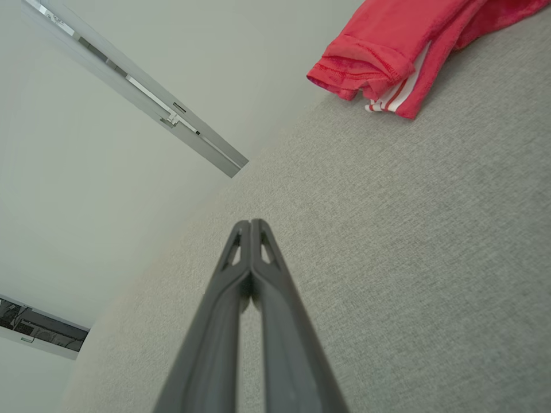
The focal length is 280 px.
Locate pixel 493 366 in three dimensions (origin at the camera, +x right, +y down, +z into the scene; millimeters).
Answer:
(101, 74, 139)

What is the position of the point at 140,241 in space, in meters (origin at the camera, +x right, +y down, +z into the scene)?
(-0.451, 0.117, 0.902)

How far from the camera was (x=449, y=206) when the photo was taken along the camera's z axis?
0.624ft

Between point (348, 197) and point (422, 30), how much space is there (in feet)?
0.471

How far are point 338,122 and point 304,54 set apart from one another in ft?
1.395

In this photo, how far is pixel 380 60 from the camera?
0.822 feet

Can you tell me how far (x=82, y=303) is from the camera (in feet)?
3.380

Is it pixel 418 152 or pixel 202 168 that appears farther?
pixel 202 168

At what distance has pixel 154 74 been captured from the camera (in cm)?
63.4

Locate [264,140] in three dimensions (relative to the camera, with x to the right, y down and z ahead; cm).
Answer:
(-3.2, -18.0, 77.0)

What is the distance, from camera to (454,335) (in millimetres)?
154

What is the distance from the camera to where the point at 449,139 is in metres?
0.216

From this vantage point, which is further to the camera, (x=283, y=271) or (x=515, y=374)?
(x=515, y=374)

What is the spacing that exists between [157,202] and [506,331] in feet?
2.744

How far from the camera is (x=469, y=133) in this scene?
208 mm

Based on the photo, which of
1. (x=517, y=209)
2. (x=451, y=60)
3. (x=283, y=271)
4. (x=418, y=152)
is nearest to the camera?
(x=283, y=271)

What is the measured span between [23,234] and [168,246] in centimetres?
68.0

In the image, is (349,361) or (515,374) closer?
(515,374)

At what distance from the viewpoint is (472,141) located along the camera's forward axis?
7.99 inches

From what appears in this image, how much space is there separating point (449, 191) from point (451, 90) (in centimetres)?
9.9

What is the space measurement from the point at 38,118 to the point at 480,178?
34.63 inches

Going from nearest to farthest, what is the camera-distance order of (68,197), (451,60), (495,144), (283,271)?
(283,271) < (495,144) < (451,60) < (68,197)

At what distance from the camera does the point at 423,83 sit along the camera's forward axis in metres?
0.240
